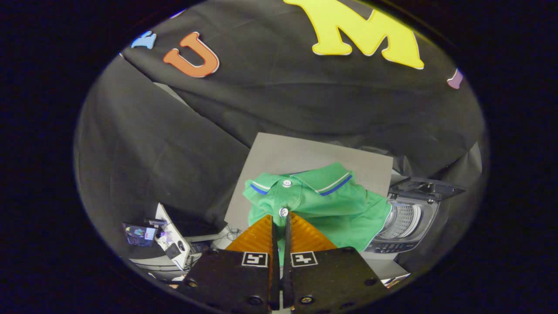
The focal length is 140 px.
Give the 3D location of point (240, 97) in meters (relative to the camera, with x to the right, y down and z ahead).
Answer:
(-0.222, -0.367, 0.650)

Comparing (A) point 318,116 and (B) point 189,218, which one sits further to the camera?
(B) point 189,218

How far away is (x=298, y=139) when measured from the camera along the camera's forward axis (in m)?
0.350

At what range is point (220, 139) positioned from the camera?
1.016m

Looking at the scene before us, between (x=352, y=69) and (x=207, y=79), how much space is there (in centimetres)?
63.2

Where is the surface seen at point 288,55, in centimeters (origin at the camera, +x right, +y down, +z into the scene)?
(1.9, -40.1, 34.4)

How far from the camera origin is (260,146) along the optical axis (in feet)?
1.252

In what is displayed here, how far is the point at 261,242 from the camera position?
0.084 metres

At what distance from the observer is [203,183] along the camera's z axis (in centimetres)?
107.0

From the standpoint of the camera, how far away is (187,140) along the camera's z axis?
2.623ft

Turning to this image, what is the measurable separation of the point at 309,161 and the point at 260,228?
9.25 inches

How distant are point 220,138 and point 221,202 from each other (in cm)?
81.1

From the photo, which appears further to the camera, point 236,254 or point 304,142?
point 304,142

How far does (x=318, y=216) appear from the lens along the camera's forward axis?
0.135m

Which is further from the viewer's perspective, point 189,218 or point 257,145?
point 189,218

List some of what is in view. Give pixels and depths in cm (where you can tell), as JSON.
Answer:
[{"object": "grey tabletop", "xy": [283, 155], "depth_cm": 34.7}, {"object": "green shirt", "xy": [323, 205], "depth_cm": 13.6}, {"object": "washing machine", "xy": [405, 225]}]

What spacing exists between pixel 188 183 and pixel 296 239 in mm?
1180

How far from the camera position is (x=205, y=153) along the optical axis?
968mm
